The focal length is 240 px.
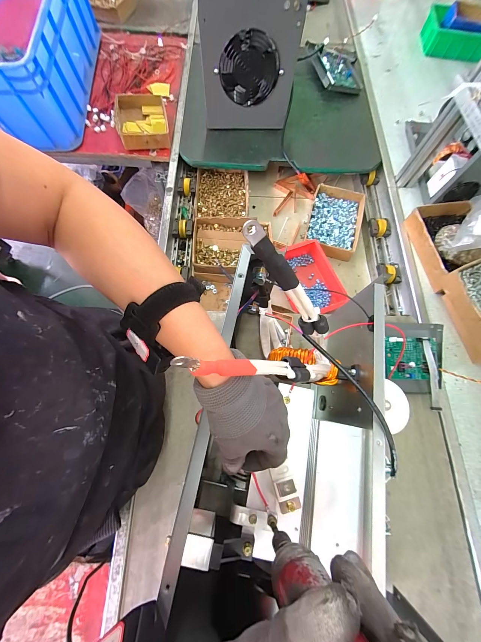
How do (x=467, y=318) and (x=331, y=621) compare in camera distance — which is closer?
(x=331, y=621)

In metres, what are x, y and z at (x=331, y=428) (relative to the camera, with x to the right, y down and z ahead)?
(0.117, 0.139, 0.315)

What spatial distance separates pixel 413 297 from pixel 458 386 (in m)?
0.220

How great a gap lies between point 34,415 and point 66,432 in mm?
26

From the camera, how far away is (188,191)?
712 mm

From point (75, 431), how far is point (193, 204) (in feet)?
2.243

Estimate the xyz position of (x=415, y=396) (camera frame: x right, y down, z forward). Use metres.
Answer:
(0.369, 0.158, 0.513)

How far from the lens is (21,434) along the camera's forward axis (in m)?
0.140

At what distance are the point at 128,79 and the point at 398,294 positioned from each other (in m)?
1.093

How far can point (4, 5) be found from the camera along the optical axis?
2.588 feet

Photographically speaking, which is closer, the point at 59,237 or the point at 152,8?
the point at 59,237

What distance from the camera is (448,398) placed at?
1.695 feet

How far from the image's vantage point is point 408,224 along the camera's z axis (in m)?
0.626

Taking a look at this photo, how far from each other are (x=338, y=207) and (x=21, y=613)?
3.636 ft

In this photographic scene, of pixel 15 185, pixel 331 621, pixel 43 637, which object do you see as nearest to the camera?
pixel 331 621

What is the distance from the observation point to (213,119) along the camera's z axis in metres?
0.741

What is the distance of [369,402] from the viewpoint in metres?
0.274

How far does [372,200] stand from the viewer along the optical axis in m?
0.751

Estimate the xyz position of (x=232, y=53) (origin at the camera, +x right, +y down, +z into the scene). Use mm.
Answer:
(-19, -646, 589)

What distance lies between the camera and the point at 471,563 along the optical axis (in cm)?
43.1

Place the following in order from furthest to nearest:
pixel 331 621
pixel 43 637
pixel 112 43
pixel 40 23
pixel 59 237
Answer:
pixel 112 43
pixel 40 23
pixel 43 637
pixel 59 237
pixel 331 621

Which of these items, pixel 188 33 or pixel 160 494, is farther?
pixel 188 33

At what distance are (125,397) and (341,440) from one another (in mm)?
271
